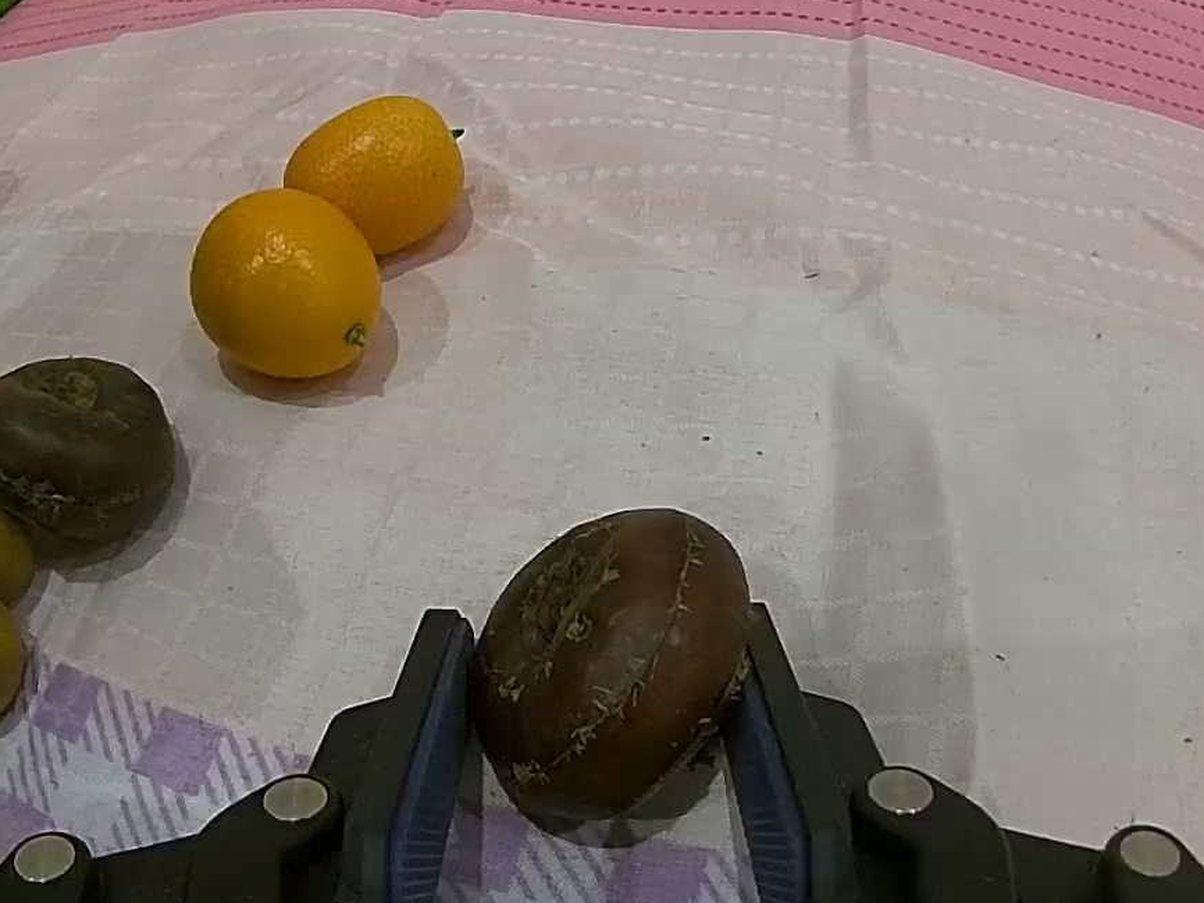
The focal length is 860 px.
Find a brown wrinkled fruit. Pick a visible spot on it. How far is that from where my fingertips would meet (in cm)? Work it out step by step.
Where the fingertips would meet: pixel (600, 650), depth ≈ 12.9 cm
Brown wrinkled fruit: pixel (616, 664), depth ≈ 9.4 cm
Ahead = object depth - fingertip depth = 9.4 - 12.9 = -3.5 cm
Right of the fingertips ≈ 0.2 cm
Down from the fingertips ≈ -0.8 cm
Distance = √(ahead² + right² + down²) = √((-3.5)² + 0.2² + (-0.8)²) = 3.6 cm
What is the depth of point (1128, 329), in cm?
16.3
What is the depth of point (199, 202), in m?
0.211
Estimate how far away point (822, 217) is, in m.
0.189
